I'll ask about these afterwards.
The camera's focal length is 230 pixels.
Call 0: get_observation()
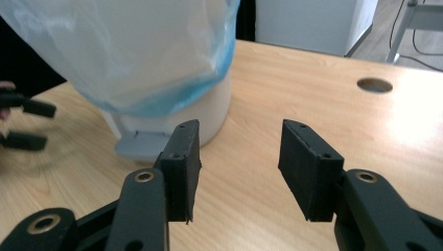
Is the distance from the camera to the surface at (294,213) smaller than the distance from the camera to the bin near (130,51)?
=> No.
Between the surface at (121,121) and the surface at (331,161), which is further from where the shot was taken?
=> surface at (121,121)
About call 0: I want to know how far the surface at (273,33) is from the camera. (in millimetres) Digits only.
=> 1815
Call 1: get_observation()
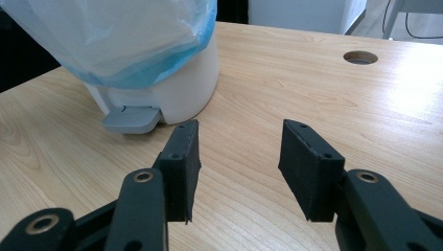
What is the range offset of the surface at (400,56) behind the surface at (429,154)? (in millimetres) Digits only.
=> 135
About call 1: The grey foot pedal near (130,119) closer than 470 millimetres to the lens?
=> Yes.
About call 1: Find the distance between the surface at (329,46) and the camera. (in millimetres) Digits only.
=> 411
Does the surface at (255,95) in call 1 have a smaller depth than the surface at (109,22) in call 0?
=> No.
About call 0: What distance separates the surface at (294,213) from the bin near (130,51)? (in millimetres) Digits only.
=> 206
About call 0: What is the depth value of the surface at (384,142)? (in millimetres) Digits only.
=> 270
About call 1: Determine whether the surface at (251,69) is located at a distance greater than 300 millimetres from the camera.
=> Yes.
